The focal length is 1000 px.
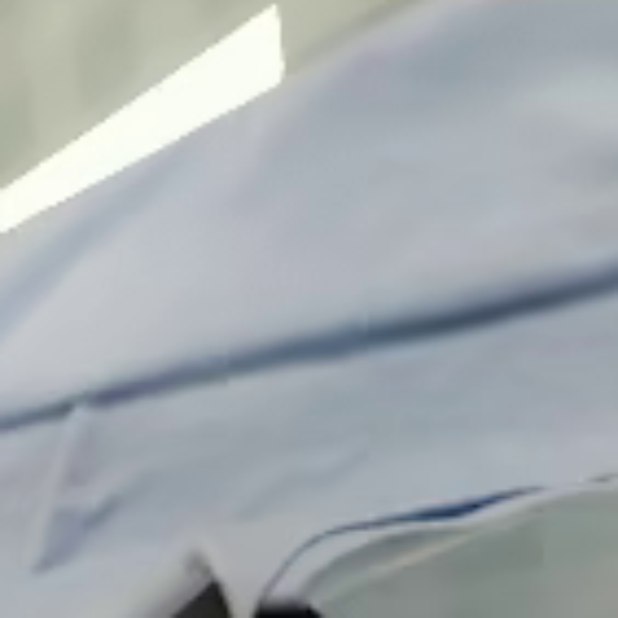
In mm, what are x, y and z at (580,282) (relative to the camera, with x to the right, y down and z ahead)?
(84, -8, 323)

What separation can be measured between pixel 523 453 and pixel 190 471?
5.75 inches

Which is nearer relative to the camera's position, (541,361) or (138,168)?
(541,361)

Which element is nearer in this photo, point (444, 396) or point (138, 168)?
point (444, 396)

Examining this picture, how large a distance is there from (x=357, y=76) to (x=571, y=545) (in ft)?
0.620

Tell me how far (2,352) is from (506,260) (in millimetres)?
277

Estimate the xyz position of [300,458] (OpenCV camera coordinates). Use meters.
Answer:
(-0.003, 0.057, 0.382)

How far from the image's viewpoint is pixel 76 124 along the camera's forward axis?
49.7 cm

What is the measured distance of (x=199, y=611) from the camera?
0.168 m

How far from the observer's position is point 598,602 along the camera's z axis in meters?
0.303

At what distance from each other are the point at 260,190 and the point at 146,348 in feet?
0.281

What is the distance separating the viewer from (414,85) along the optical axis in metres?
0.374

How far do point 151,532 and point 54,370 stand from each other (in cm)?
9.9

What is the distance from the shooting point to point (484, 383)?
340mm

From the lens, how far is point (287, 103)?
41.0cm

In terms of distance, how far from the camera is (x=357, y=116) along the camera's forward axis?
38.8cm

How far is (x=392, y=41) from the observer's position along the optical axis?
38.2cm

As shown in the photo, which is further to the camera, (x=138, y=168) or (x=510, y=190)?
(x=138, y=168)

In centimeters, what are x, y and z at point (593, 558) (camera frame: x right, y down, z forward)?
(8.6, 7.6, 30.6)

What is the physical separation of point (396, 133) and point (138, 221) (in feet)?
0.449

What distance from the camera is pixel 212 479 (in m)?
0.405
